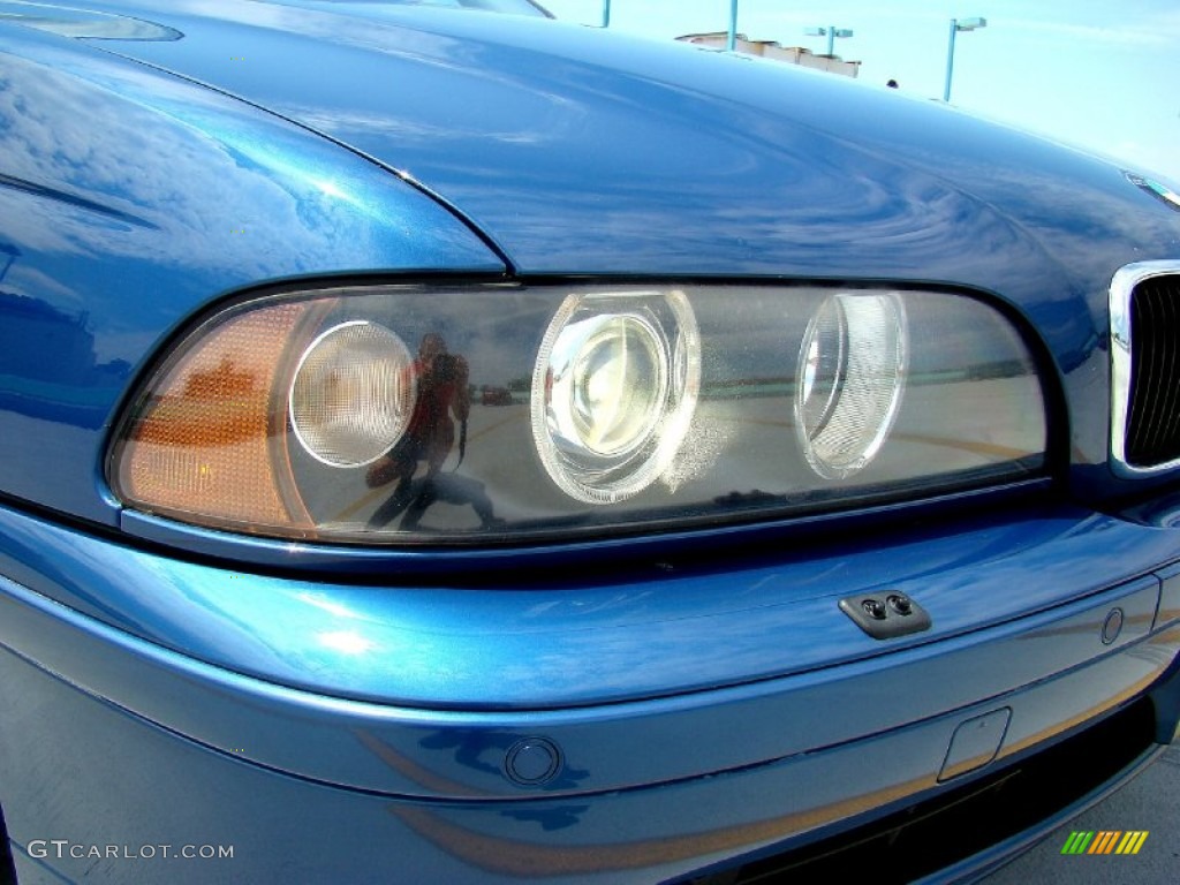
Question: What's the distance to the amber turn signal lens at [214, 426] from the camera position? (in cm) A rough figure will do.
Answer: It's 100 centimeters away.

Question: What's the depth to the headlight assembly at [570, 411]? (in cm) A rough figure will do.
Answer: 104 centimeters or so.

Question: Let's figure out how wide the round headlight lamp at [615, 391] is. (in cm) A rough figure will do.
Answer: 14 centimeters

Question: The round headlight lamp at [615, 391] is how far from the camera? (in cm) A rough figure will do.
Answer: Depth: 106 centimeters.

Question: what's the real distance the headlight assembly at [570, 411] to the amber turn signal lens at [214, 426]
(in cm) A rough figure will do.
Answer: Close to 22 centimeters.

